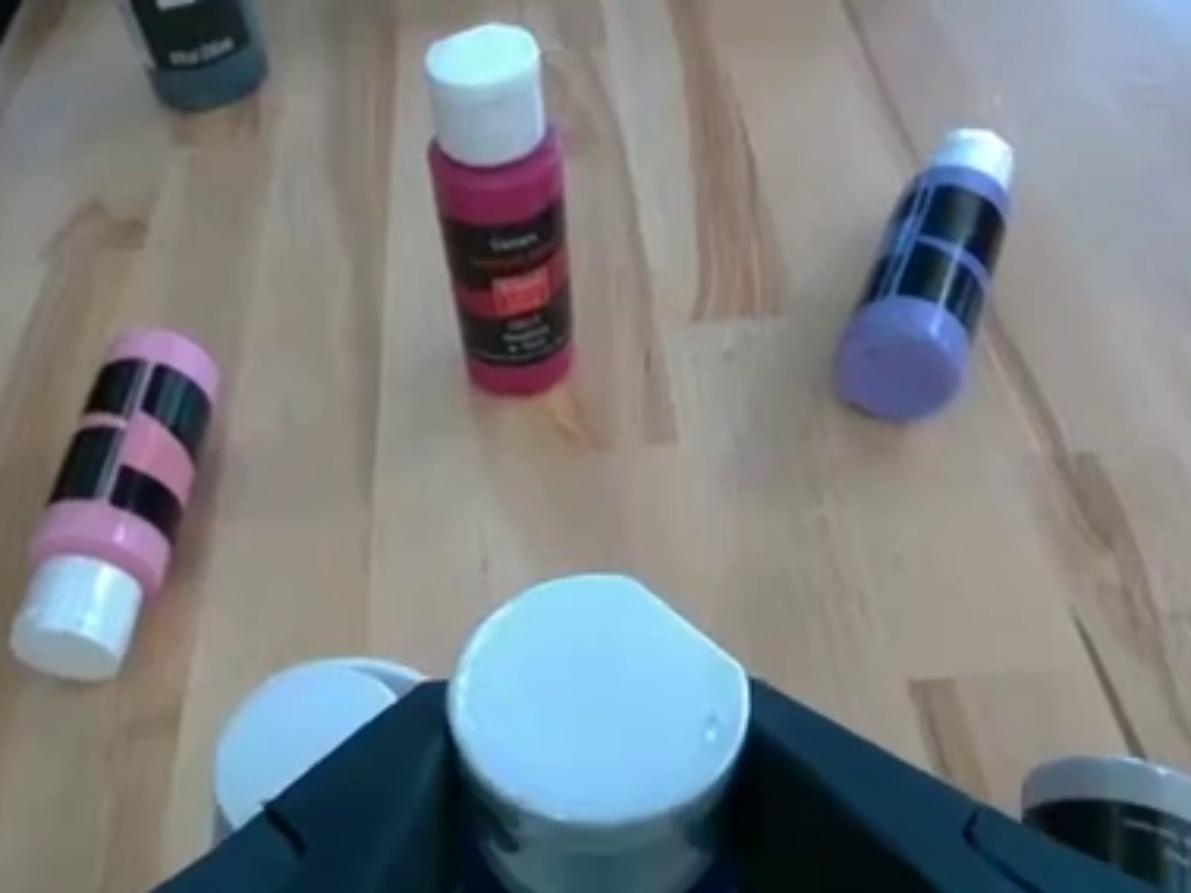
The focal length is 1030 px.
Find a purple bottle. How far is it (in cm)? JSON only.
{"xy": [916, 284], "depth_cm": 27.3}
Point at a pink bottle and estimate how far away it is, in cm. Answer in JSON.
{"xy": [111, 501], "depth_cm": 25.9}
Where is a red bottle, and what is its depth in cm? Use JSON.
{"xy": [504, 256], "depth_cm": 26.5}
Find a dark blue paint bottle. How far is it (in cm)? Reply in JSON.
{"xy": [592, 850], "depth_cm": 9.0}
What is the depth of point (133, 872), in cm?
23.3
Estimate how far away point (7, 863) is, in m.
0.238
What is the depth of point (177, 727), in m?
0.254
